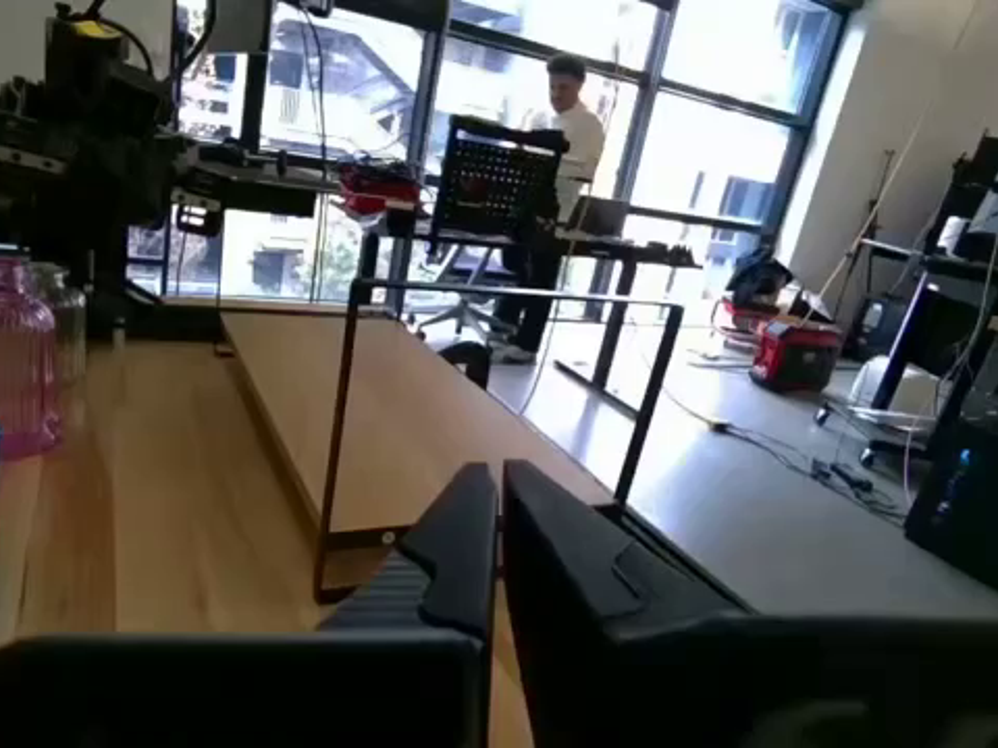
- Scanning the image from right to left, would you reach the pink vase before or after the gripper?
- After
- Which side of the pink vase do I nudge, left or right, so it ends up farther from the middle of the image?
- Right
